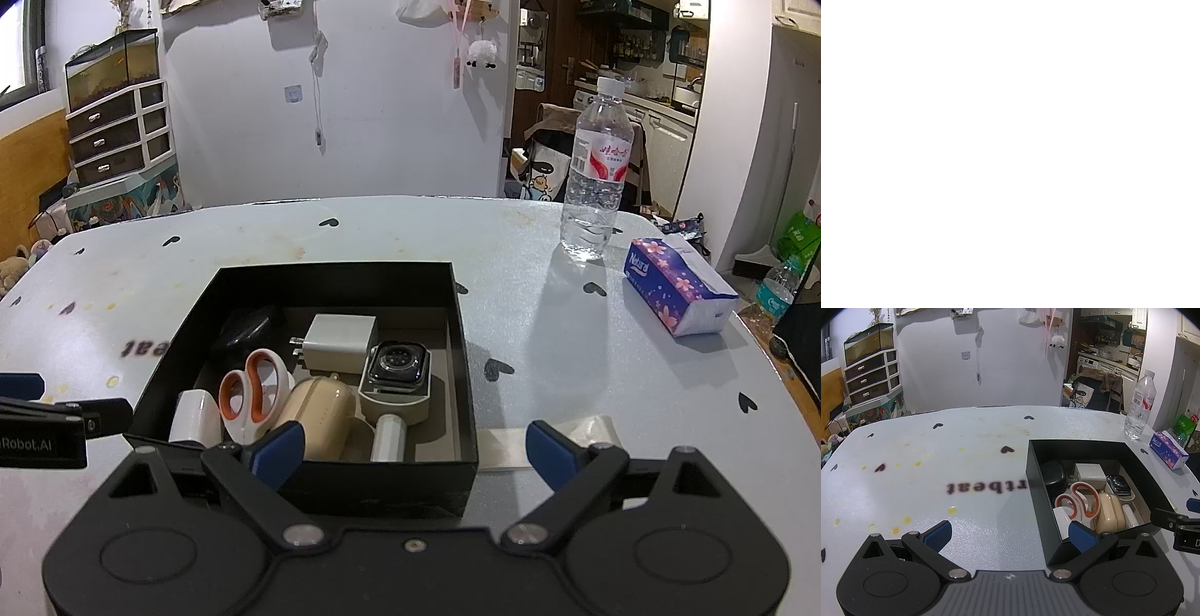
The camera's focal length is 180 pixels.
The real-world distance between the point at (896, 496) and the worktop at (963, 455) is approximately 6.1 in.
The extra depth of the worktop at (963, 455) over the point at (1064, 459) is 1.9 in.
The distance from the camera to the point at (1071, 399) exceeds that to the point at (990, 450) by 31.4 in.
Along the camera's viewing axis, the point at (898, 468) is 12.5 in out.
